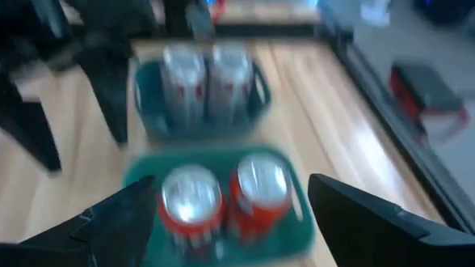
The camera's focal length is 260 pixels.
In this shot, the vertical image direction of the silver soda can at pixel (182,73) with respect to the red can at pixel (262,188) is up.
To place the red can at pixel (262,188) at the silver soda can at pixel (182,73), the robot would have to move it horizontally to the left in the image.
